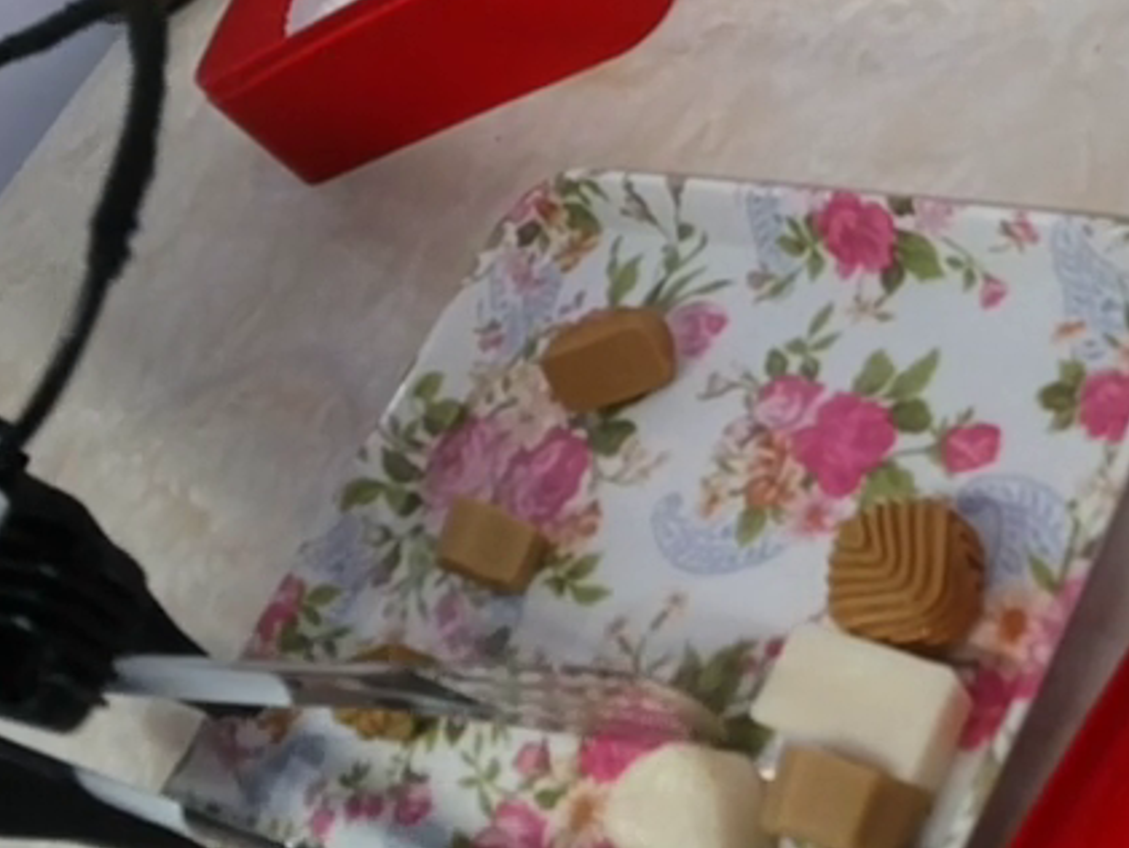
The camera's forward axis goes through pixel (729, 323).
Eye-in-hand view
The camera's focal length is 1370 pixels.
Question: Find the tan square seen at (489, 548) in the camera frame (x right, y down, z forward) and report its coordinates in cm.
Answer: (-5.5, 5.1, 30.8)

